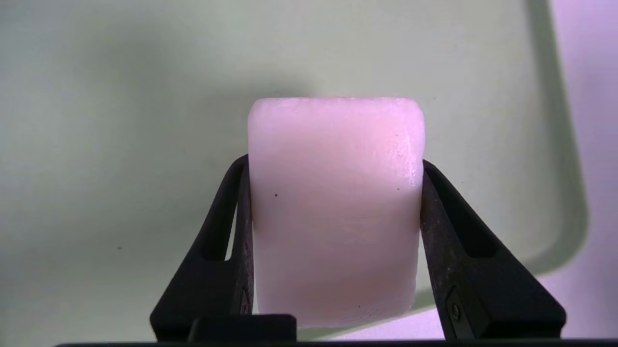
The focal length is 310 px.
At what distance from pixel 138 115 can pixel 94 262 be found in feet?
0.315

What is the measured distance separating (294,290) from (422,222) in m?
0.058

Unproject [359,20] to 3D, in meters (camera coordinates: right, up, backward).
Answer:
(0.032, 0.097, -0.193)

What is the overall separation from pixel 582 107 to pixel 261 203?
0.742ft

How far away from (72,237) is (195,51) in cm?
13.8

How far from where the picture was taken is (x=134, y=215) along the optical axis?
0.631 feet

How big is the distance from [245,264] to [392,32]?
0.561 ft

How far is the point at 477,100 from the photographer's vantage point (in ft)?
0.657

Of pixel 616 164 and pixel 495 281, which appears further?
pixel 616 164

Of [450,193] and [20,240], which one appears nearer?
[450,193]

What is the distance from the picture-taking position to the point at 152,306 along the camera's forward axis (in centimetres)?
19.6

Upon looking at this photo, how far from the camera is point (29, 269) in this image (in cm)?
19.1

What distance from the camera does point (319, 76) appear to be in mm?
194

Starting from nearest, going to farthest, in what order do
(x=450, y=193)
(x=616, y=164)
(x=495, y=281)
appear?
(x=495, y=281) < (x=450, y=193) < (x=616, y=164)

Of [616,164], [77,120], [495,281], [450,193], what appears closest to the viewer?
[495,281]

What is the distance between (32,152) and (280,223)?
173 millimetres

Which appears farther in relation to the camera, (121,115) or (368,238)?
(121,115)

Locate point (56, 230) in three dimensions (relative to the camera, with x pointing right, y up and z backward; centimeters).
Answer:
(-15.6, -3.4, -19.0)

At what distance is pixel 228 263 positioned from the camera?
84 millimetres

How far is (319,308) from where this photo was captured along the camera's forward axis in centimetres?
12.7

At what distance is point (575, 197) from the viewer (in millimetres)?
208

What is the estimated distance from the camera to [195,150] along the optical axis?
0.192 meters

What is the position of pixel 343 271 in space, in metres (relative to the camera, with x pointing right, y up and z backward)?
(0.014, -0.038, -0.123)
